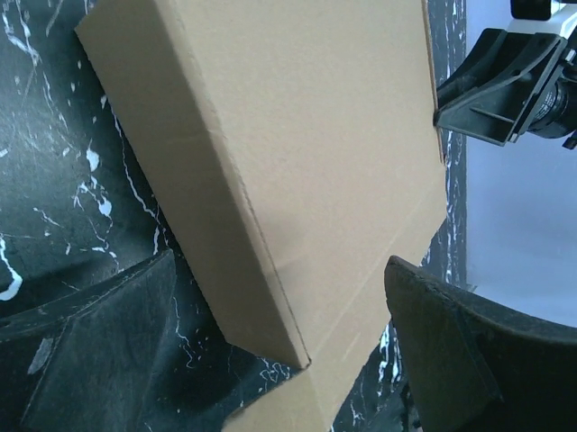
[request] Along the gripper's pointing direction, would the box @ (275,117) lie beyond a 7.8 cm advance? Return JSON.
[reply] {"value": false}
